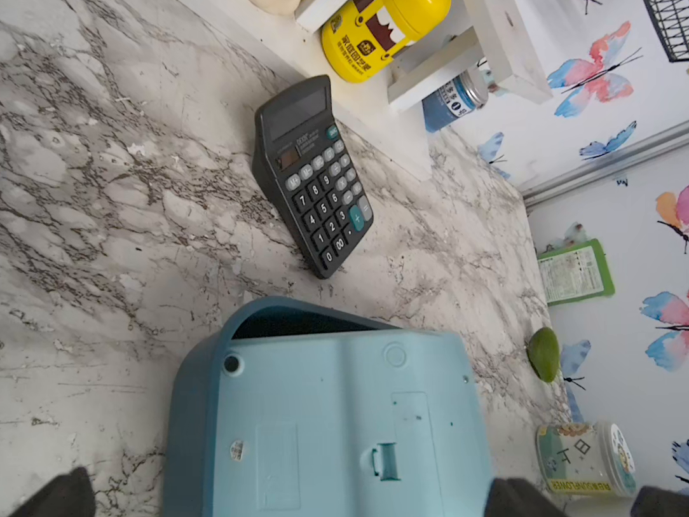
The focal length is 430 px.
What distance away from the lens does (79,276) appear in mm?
219

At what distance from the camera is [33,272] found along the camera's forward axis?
20.2 centimetres

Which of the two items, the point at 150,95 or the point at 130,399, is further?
the point at 150,95

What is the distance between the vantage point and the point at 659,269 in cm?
80.4

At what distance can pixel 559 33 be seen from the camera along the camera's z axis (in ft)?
2.060

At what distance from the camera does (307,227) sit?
1.140 feet

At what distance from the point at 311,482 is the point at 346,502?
0.017m

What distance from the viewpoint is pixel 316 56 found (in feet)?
1.452

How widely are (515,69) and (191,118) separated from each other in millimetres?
296

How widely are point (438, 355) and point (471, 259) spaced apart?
0.428m

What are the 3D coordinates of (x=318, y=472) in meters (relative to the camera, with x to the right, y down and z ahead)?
(-0.013, 0.091, 0.195)

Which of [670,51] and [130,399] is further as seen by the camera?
[670,51]

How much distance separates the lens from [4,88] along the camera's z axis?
21.4cm

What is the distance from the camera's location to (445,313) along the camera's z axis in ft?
1.720

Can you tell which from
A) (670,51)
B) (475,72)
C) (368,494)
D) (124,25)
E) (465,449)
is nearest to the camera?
(368,494)

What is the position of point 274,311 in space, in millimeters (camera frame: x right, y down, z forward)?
(-40, 28, 234)

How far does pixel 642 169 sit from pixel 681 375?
342mm

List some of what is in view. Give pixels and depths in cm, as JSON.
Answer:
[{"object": "storage box", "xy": [184, 460], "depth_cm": 20.1}, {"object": "pale-blue calculator", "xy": [332, 460], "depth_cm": 19.6}]
